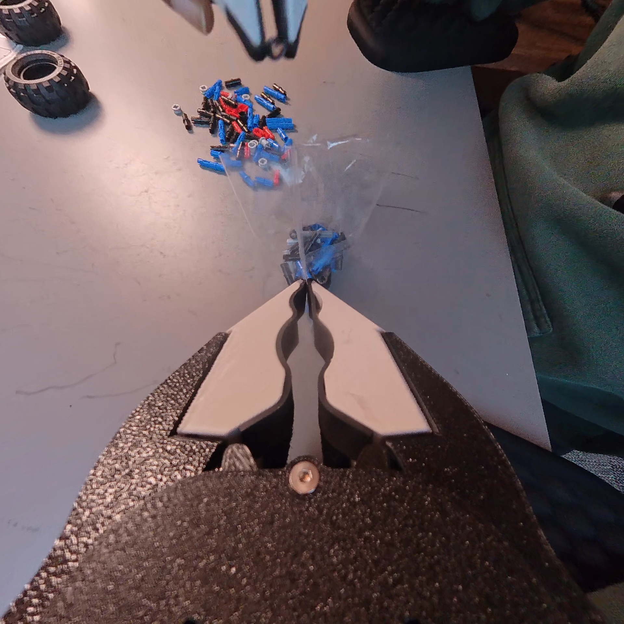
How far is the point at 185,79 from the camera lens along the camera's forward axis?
0.257 meters

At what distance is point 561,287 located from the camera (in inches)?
7.21

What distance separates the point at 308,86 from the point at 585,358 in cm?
33.2

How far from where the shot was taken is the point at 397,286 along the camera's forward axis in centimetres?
19.3

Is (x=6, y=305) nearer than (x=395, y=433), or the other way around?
(x=395, y=433)

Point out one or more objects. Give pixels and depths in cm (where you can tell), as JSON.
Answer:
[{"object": "table", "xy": [101, 269], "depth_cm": 18.5}, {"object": "clear bag", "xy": [318, 209]}]

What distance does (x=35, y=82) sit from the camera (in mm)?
206

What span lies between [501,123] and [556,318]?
7.16 inches

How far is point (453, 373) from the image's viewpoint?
0.173m

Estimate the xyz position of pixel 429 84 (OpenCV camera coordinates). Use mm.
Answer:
(123, -237, 273)

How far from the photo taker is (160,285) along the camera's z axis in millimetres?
183

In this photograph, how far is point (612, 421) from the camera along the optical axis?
0.655 ft

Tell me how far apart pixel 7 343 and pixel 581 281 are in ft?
1.226

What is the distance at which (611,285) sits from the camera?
0.166 m

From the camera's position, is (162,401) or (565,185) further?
(565,185)

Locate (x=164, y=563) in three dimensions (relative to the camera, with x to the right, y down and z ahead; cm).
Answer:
(-2.3, 4.0, 4.1)

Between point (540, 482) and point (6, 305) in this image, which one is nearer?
point (540, 482)

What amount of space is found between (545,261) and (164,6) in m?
0.468
